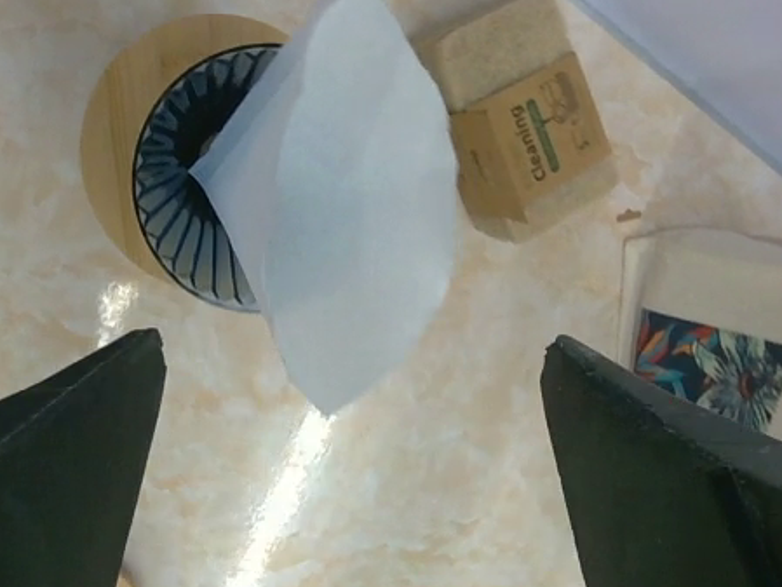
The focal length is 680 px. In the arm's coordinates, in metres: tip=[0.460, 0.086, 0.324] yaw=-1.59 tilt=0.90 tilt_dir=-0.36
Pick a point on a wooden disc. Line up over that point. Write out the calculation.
Wooden disc: pixel (143, 72)
Spot straight below the gripper: (235, 308)
Gap right in the picture ≈ -0.028 m
Gap up in the picture ≈ 0.093 m
Picture right, in the arm's axes = (cos(yaw), sin(yaw)) = (cos(-1.59), sin(-1.59)) = (-0.019, -1.000)
Picture up, in the arm's axes = (-sin(yaw), cos(yaw)) = (1.000, -0.019)
Move = gap right × picture right + gap up × picture up = -0.028 × (-0.019, -1.000) + 0.093 × (1.000, -0.019) = (0.094, 0.026) m
Goal = tip + move = (0.460, 0.086) + (0.094, 0.026) = (0.554, 0.112) m
Length of the move = √(0.094² + 0.026²) = 0.098 m
Lined up before moving (within 0.02 m)? 0.098 ≥ 0.02, so no
